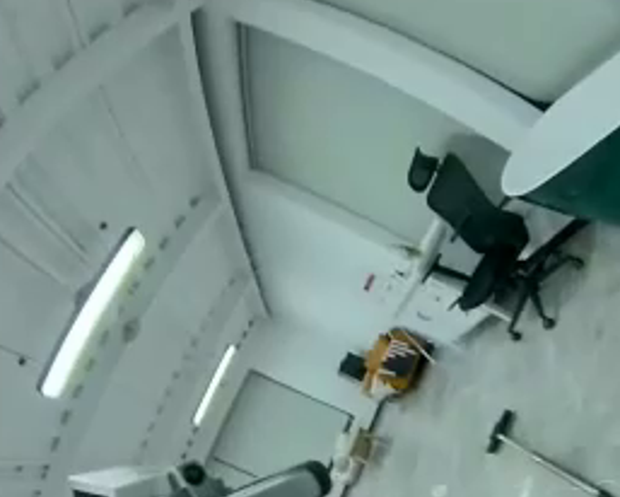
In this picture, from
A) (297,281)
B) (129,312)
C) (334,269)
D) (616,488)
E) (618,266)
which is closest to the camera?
(616,488)

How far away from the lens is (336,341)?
640.0cm

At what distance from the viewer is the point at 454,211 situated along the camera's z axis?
2.215 meters

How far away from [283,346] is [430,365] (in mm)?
3240

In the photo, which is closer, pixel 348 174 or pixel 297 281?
pixel 348 174

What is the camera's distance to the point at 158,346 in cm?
404.0

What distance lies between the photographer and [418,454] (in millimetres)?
2728

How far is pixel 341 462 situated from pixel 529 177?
18.280ft

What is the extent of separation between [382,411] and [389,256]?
349.7cm

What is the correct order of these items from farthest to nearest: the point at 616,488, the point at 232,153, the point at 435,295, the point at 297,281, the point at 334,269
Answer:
1. the point at 297,281
2. the point at 334,269
3. the point at 232,153
4. the point at 435,295
5. the point at 616,488

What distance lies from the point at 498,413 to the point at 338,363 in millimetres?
4869

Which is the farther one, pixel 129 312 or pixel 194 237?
pixel 194 237

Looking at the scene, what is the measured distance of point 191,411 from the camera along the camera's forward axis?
15.580 feet

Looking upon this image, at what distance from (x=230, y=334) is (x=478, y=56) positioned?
4984 millimetres

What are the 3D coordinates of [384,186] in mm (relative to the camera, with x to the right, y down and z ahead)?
(571, -503, 2976)

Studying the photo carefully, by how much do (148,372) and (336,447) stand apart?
134.87 inches

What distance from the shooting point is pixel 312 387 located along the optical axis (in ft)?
21.206

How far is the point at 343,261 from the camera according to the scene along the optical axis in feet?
12.933

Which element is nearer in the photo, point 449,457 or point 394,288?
point 449,457

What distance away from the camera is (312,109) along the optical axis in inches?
108.53

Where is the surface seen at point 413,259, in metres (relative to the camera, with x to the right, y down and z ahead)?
(0.747, 0.063, 2.670)

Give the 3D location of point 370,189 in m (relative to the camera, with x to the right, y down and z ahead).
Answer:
(0.474, -0.494, 3.096)

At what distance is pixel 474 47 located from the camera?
5.719 feet
